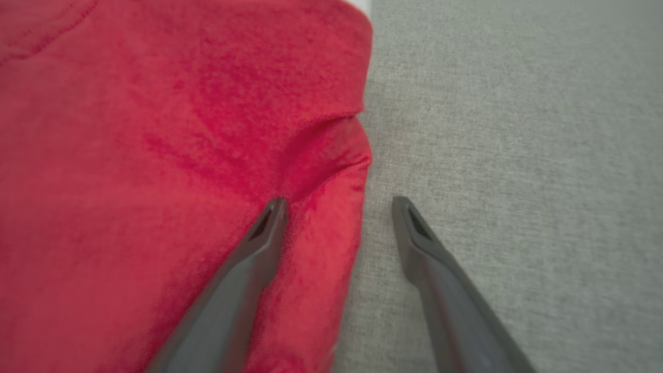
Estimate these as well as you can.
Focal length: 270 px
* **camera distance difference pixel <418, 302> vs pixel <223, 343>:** 0.025m
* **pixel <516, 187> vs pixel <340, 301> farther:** pixel <516, 187>
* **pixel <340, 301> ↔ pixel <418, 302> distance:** 0.024m
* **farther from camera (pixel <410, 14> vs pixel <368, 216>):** pixel <410, 14>
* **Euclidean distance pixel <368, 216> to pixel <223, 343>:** 0.060m
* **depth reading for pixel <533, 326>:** 0.080m
